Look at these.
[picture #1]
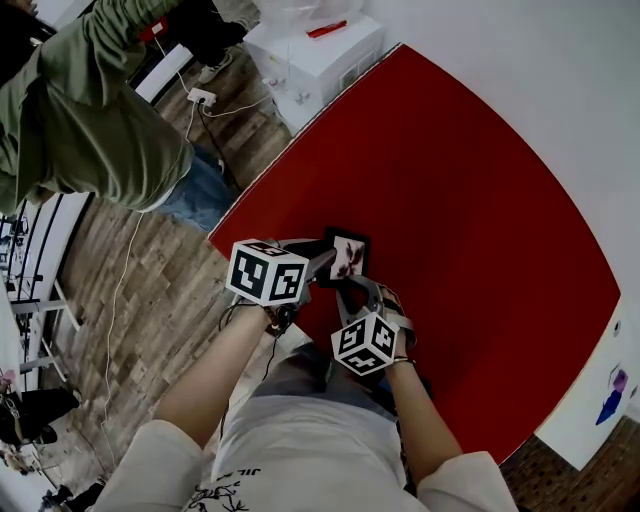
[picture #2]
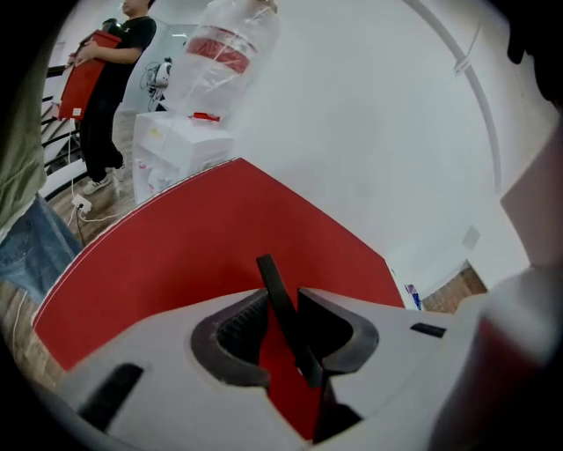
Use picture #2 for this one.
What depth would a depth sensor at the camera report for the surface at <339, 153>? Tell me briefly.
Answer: 52.7 centimetres, roughly.
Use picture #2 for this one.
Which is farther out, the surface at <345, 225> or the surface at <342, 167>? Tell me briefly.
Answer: Probably the surface at <345, 225>.
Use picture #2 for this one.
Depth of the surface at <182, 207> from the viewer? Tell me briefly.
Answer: 24.2 centimetres or so.
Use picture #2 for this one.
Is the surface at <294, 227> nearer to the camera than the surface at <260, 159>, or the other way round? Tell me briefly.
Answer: Looks like the surface at <294, 227>.
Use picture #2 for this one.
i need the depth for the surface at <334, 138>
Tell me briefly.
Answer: About 49.7 centimetres.
